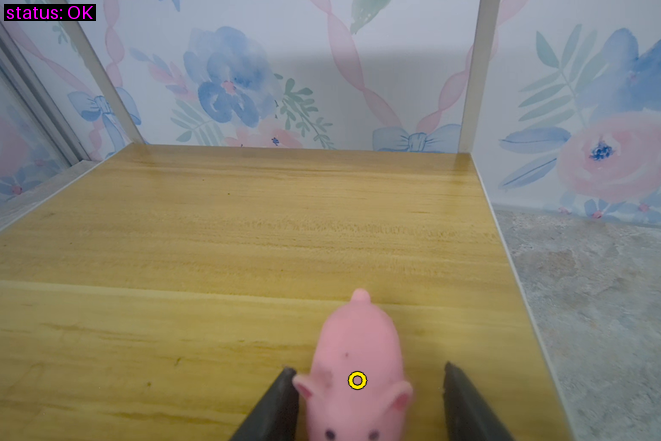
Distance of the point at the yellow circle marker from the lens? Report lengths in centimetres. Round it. The depth of the point at the yellow circle marker is 8 centimetres.
